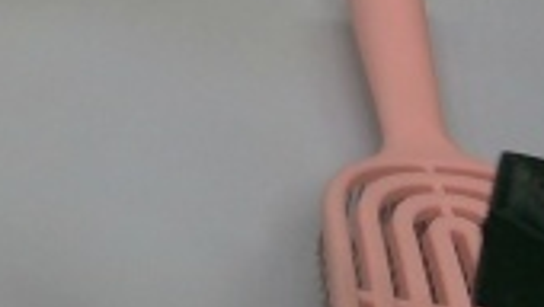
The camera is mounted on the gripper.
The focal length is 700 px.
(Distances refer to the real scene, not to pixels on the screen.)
Next, the distance between the spot at (x=81, y=295) and the spot at (x=8, y=23). Round it. Use a full sentence.
Answer: Between the spot at (x=81, y=295) and the spot at (x=8, y=23), the distance is 14 cm.
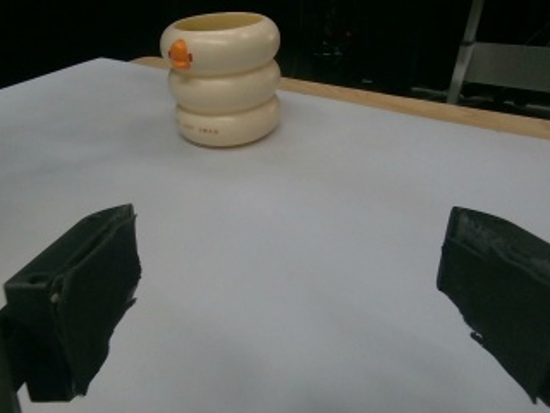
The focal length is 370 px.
Next, the distance between the spot at (x=54, y=379) and the spot at (x=191, y=289). Round it. Use a full sentence.
Answer: Between the spot at (x=54, y=379) and the spot at (x=191, y=289), the distance is 14 cm.
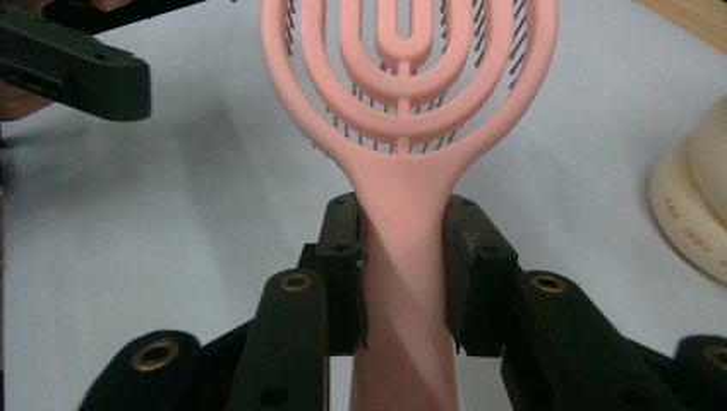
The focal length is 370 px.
Next, the distance between the spot at (x=30, y=262) and the spot at (x=693, y=163). Round it. Use a full sentence.
Answer: Between the spot at (x=30, y=262) and the spot at (x=693, y=163), the distance is 37 cm.
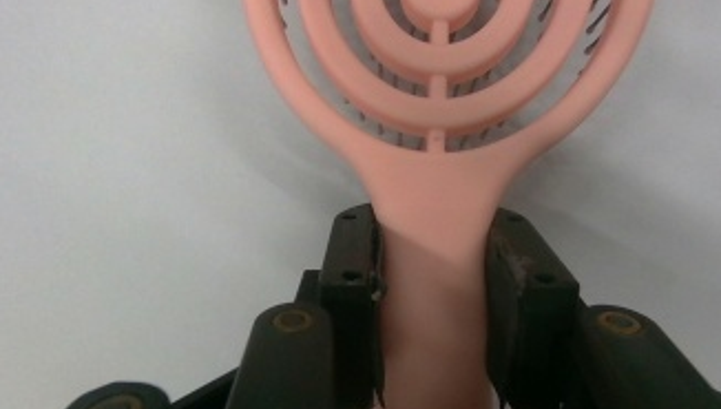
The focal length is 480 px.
Next, the distance between the spot at (x=403, y=394) and the spot at (x=434, y=142). Round it. Use a full sentence.
Answer: Between the spot at (x=403, y=394) and the spot at (x=434, y=142), the distance is 4 cm.
